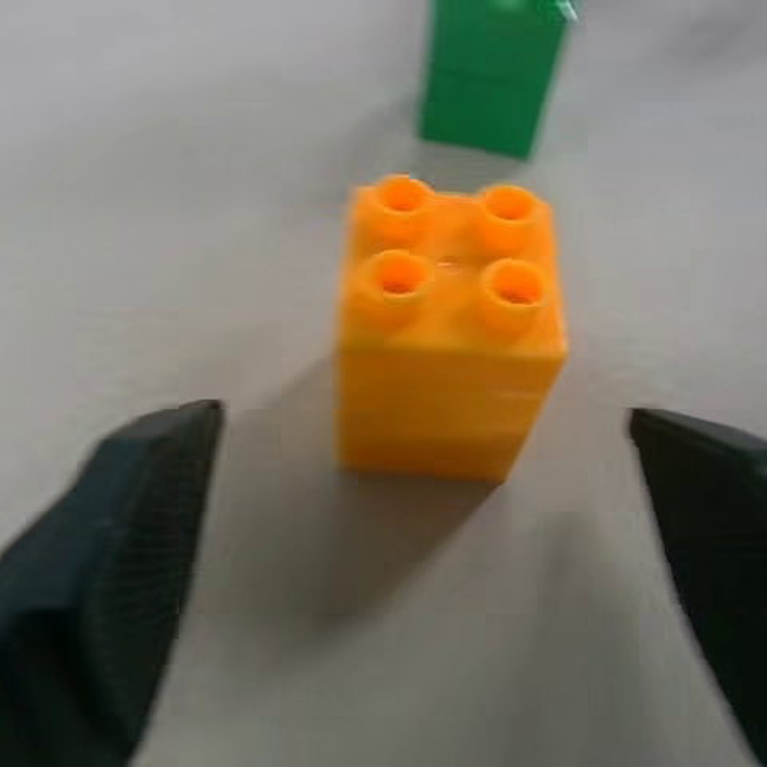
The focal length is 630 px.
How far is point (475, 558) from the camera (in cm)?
10.4
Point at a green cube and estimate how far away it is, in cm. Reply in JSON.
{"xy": [494, 72], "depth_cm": 15.1}
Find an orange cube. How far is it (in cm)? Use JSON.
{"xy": [451, 328], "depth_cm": 8.7}
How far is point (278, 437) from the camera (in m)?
0.114
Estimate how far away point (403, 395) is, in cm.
9.4
